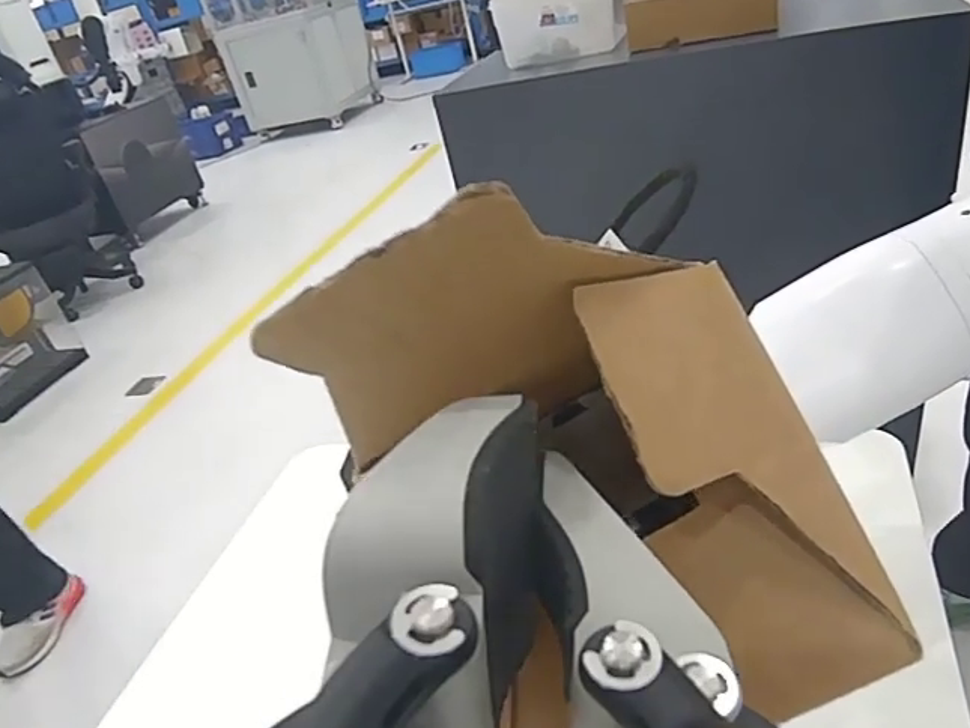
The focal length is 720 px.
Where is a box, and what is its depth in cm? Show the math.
Location: (740, 8)
Endpoints: (625, 24), (780, 0)
Size in the image = √((780 - 625)² + (24 - 0)²) = 157 px
True size ≈ 20.9 cm
Distance from the camera = focal length × true size / size in the image = 720 × 20.9 / 157 = 95.8 cm
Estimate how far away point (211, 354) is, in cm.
266.6
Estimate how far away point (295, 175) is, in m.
4.638
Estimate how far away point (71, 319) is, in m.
3.301
